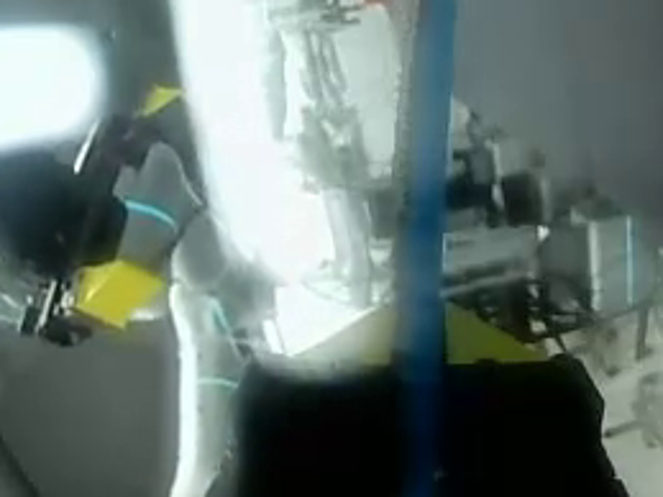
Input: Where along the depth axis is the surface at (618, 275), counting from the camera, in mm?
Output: 1834
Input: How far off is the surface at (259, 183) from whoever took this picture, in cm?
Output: 501.6
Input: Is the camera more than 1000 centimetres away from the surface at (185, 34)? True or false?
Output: false
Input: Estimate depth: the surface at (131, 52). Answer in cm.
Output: 479.6
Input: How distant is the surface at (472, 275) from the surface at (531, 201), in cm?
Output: 50.0
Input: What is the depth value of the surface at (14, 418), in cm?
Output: 269.1
